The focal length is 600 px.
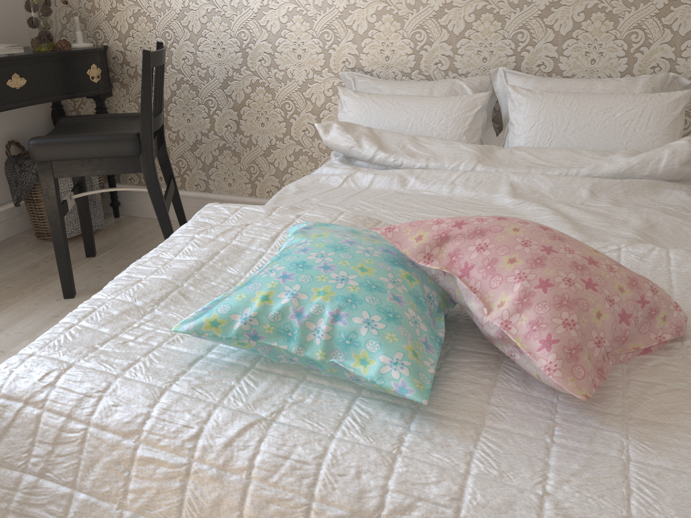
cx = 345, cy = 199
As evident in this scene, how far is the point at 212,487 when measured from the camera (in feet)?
2.34

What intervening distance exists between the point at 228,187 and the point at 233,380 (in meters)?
1.98

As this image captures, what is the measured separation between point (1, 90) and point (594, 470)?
228cm

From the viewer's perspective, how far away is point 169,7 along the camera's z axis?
2.55 meters

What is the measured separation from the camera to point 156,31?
261cm

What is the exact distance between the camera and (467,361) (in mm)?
858

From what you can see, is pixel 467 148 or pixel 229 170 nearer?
pixel 467 148

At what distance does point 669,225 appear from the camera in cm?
139

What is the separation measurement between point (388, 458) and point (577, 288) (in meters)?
0.33

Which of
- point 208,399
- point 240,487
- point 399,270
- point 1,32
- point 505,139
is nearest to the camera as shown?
point 240,487

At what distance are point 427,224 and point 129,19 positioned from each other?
2.20m

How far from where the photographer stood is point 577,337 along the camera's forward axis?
741mm

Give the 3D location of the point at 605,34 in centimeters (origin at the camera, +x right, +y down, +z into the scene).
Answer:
(89, -57, 204)

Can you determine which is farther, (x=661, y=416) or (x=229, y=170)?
(x=229, y=170)

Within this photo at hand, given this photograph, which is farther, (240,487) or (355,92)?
(355,92)

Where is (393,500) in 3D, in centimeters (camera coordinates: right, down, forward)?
(5, 33, 65)

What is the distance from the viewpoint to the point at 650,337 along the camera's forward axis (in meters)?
0.86

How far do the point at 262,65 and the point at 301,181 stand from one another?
0.92 m

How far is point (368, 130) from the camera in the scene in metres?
1.92

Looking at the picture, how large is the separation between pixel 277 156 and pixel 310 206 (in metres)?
1.06

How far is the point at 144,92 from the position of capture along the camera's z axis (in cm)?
195

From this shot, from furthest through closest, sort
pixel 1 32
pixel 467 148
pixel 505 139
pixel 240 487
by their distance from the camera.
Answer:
pixel 1 32
pixel 505 139
pixel 467 148
pixel 240 487

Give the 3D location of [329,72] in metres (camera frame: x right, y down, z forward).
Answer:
(-0.06, -0.51, 2.41)
